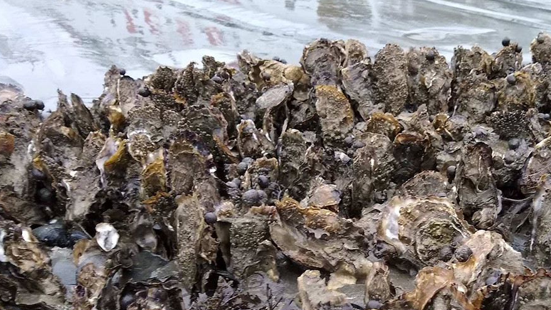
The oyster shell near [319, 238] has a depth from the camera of 70.9 cm.
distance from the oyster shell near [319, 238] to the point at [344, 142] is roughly 22.4 cm
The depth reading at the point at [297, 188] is 84.6 cm.
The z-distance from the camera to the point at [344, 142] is 91.4 cm.
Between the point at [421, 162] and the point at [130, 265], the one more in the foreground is the point at [130, 265].
